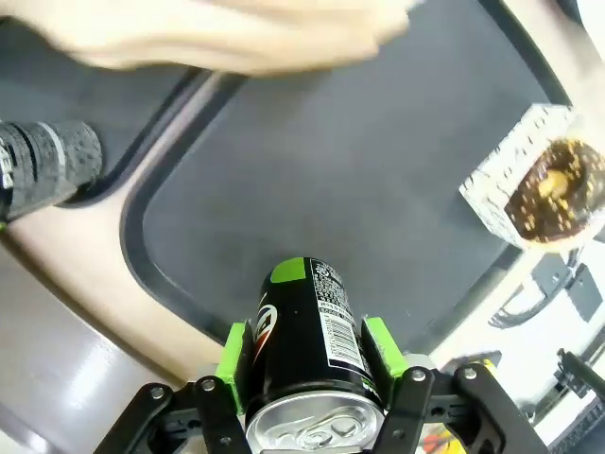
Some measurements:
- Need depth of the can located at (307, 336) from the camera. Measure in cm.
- I'd say 12.0 cm.
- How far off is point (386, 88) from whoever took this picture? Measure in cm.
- Around 21.0 cm.
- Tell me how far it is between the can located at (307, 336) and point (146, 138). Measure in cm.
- Around 16.7 cm, point to point.
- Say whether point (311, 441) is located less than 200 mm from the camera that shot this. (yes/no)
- Yes
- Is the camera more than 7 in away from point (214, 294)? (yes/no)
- Yes
